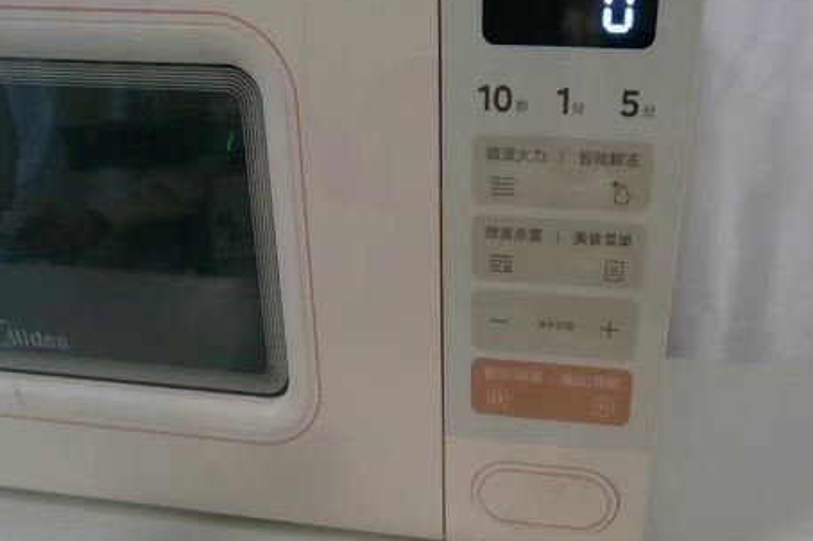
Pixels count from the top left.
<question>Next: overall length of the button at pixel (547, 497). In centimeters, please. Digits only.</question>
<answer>5.8</answer>
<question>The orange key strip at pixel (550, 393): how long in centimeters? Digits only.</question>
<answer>5.8</answer>
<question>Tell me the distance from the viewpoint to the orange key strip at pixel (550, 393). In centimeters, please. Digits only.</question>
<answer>25.9</answer>
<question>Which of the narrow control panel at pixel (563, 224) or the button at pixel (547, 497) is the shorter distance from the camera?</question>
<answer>narrow control panel</answer>
